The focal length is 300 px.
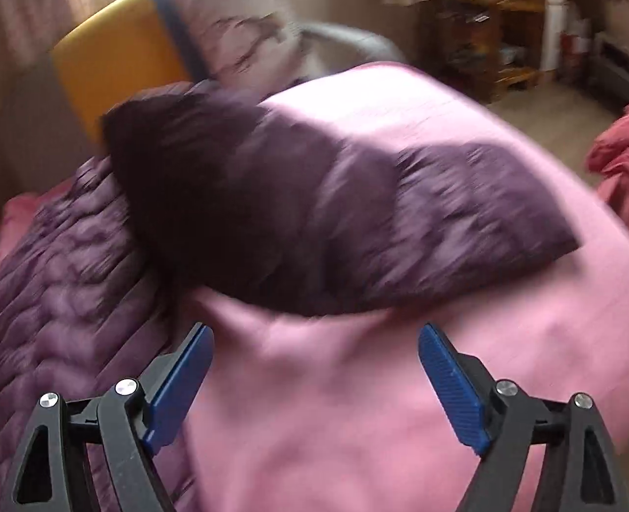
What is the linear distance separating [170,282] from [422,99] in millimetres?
362

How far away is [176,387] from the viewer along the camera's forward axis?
79 mm

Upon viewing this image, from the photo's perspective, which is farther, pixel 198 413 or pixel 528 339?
pixel 198 413

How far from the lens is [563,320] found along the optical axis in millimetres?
154

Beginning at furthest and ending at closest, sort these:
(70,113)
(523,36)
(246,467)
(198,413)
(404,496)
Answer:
(523,36)
(70,113)
(198,413)
(246,467)
(404,496)

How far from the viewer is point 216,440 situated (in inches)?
6.72

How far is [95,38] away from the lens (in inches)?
23.28

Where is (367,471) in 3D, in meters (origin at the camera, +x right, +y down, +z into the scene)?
(0.030, 0.123, 0.138)

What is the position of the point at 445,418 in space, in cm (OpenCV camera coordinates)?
(7.6, 9.5, 14.5)

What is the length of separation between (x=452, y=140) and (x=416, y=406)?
0.258 meters

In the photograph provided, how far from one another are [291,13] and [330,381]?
1064 millimetres

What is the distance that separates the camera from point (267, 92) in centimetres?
83.2

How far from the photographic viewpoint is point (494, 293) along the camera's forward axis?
0.599ft

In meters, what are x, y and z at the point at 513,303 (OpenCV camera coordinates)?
(0.137, 0.034, 0.174)

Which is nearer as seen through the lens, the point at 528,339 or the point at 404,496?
the point at 404,496

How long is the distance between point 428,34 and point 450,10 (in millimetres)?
228

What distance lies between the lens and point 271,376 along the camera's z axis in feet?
0.626

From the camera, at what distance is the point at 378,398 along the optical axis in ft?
0.539

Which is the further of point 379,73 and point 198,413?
point 379,73

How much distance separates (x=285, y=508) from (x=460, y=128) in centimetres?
37.9

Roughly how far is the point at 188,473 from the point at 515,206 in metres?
0.298

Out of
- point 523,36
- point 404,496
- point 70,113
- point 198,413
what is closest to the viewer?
point 404,496

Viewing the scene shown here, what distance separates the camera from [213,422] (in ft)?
0.588
